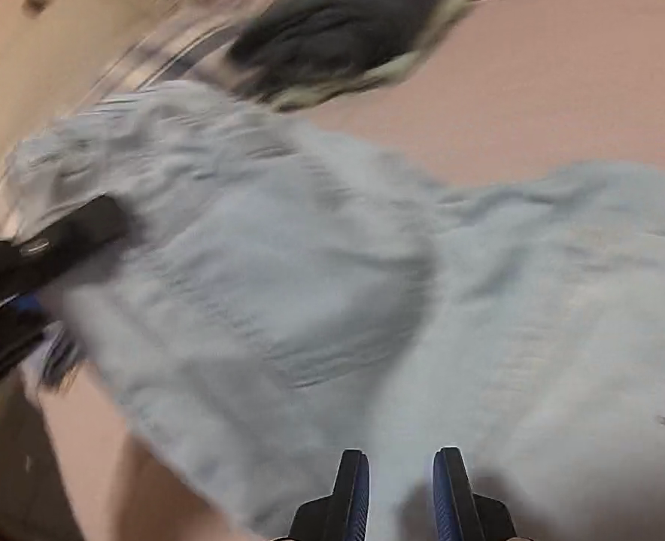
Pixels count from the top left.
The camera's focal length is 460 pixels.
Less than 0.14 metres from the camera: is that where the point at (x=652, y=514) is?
yes
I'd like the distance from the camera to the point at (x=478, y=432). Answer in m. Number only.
0.137
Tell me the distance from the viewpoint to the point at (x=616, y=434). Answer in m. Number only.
0.111
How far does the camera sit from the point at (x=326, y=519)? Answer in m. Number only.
0.083
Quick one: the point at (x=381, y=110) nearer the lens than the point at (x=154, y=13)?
yes
